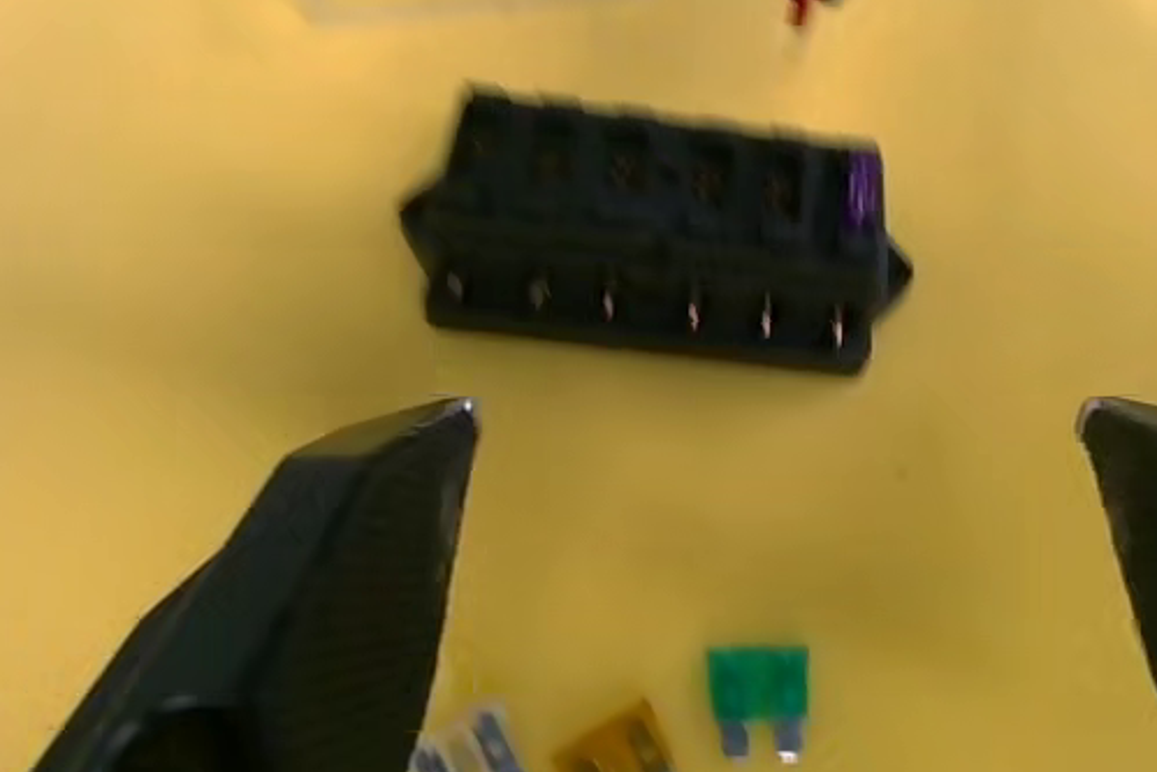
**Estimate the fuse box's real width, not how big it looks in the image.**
approx. 46 mm

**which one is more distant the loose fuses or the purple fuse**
the purple fuse

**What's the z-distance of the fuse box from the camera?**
approx. 172 mm

